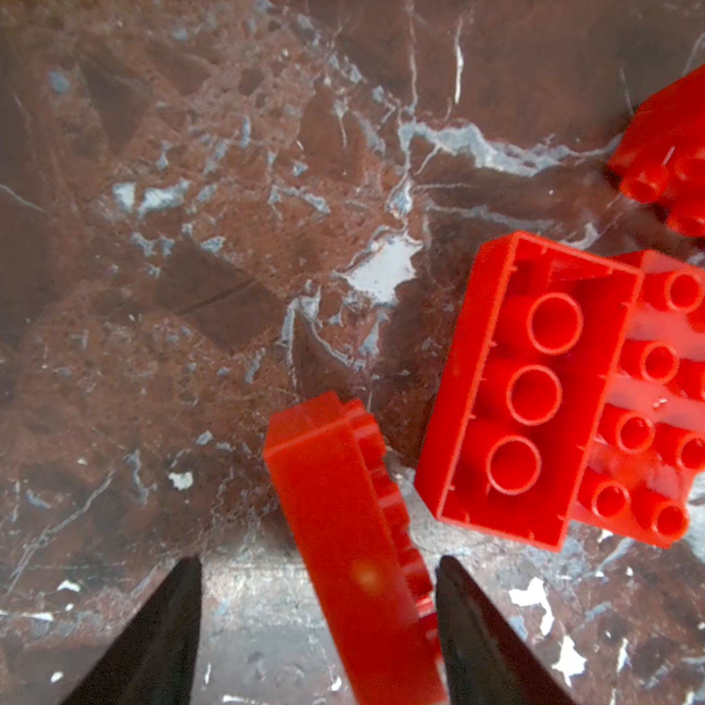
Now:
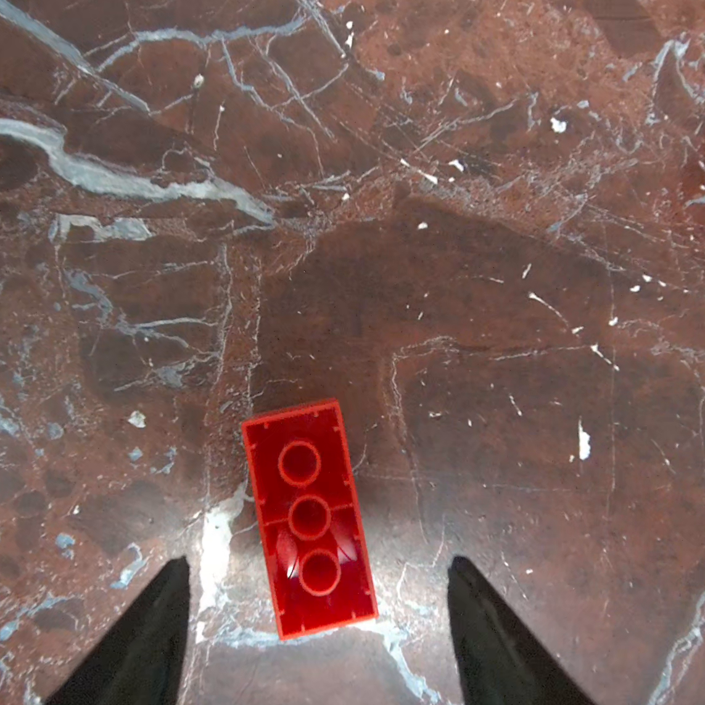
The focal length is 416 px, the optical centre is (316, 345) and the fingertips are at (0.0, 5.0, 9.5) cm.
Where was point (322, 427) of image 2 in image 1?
out of view
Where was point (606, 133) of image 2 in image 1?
[249, 462]
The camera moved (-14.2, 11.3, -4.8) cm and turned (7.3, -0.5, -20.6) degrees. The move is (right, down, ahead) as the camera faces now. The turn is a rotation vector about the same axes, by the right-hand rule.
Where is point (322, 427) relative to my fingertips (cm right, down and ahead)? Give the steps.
Match in image 1: out of view, so can't triangulate
Depth by eye ≈ 13.1 cm
Right of the camera ≈ 0.2 cm
Down from the camera ≈ 2.4 cm
From the fingertips = (right, down, depth) - fingertips = (0.2, 2.4, 13.1) - (0.0, 5.0, 9.5) = (0.2, -2.6, 3.6) cm
Is that point where the fingertips would close? no
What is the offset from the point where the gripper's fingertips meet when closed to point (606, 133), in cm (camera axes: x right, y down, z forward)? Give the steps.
Match in image 1: (249, 462)
Lens distortion: small
Corrected for the turn = (249, 462) rotated by (-7.3, 0.5, 20.6) degrees = (202, 488)
Shift in x = 202 - 606 = -404 px
Pixels from centre = 202 - 316 = -114 px
Depth = (focal length · move right - pixels from centre · move ahead) / shift = (416 · (-14.2) - (-114) · (-4.8)) / (-404) = (-5907.2 - 547.2) / (-404) = -6454.4 / (-404) = 16.0 cm
Right of the camera ≈ 11.2 cm
Down from the camera ≈ -7.7 cm
From the fingertips = (right, down, depth) - fingertips = (11.2, -7.7, 16.0) - (0.0, 5.0, 9.5) = (11.2, -12.7, 6.5) cm
Is that point where the fingertips would close? no
